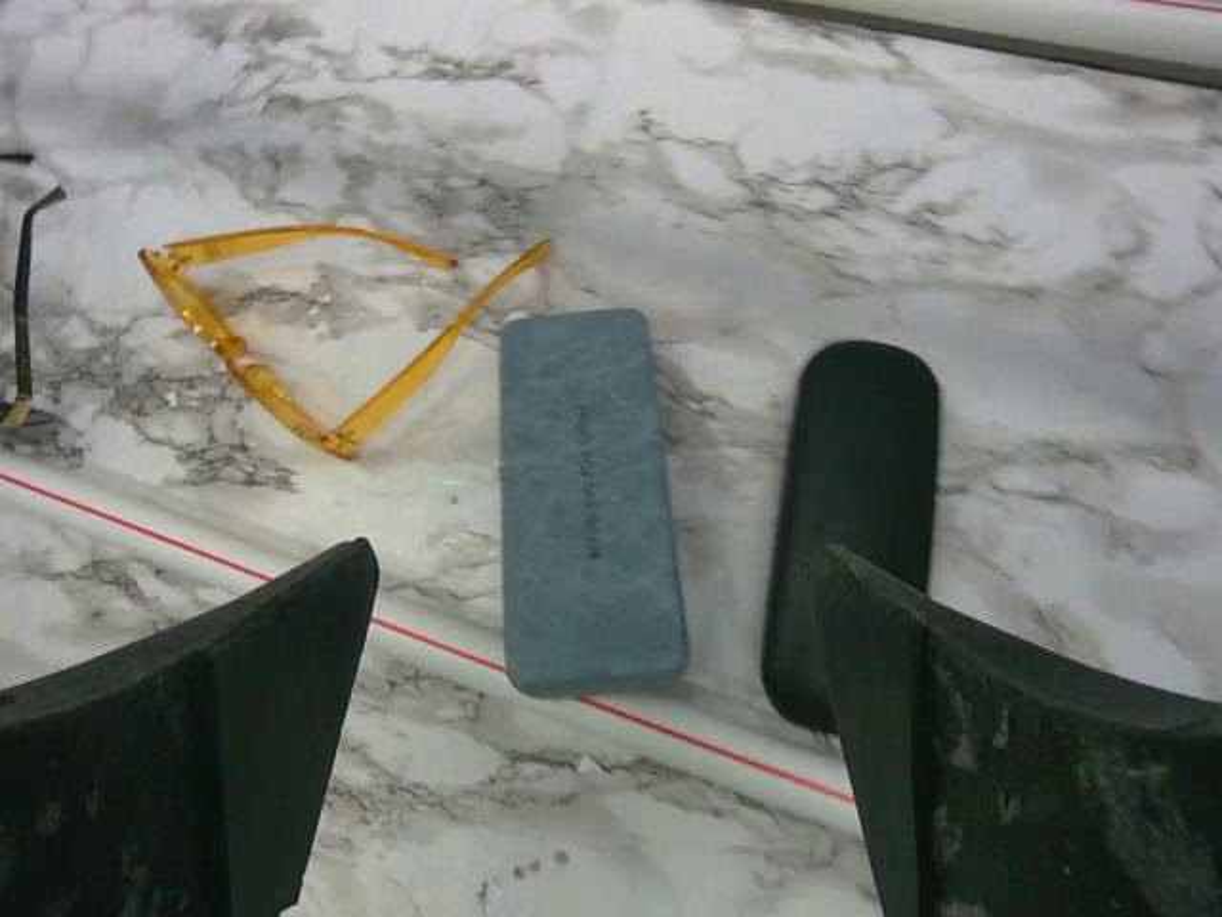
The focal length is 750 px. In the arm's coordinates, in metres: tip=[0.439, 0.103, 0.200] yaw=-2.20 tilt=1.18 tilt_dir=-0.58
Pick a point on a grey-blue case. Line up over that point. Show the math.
Grey-blue case: at (596, 625)
Going straight down, the gripper lands at: (646, 623)
Error right in the picture: about -0.019 m
Error up in the picture: about 0.000 m
Picture right, in the arm's axes = (cos(yaw), sin(yaw)) = (cos(-2.20), sin(-2.20)) = (-0.589, -0.808)
Picture up, in the arm's axes = (-sin(yaw), cos(yaw)) = (0.808, -0.589)
Move = error right * picture right + error up * picture up = -0.019 * (-0.589, -0.808) + 0.000 * (0.808, -0.589) = (0.011, 0.015) m
New position = tip + move = (0.439, 0.103) + (0.011, 0.015) = (0.450, 0.118) m
Distance to move = sqrt(0.011^2 + 0.015^2) = 0.019 m
Lined up before moving (within 0.02 m)? 0.019 < 0.02, so yes
